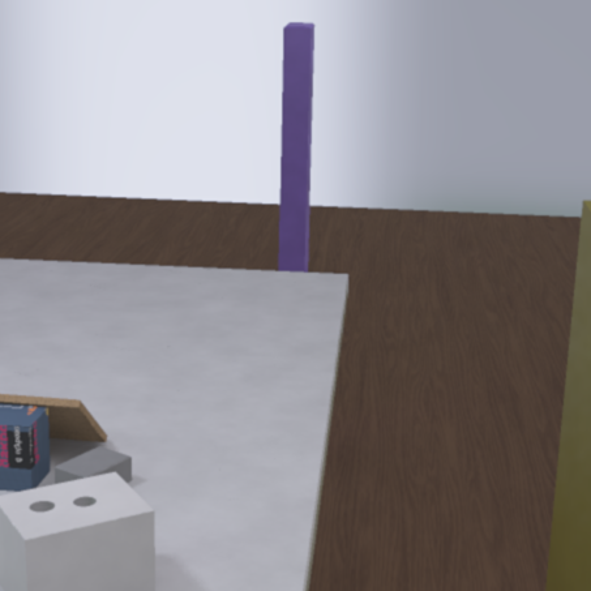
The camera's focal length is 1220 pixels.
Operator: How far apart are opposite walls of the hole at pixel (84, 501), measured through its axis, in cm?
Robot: 1.7
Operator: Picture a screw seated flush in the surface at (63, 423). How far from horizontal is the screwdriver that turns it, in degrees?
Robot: 49
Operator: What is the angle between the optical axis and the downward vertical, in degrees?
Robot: 73
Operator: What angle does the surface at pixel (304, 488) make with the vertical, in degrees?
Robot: 90
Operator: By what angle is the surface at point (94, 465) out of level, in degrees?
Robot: 1
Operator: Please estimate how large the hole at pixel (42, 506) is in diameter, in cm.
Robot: 1.9
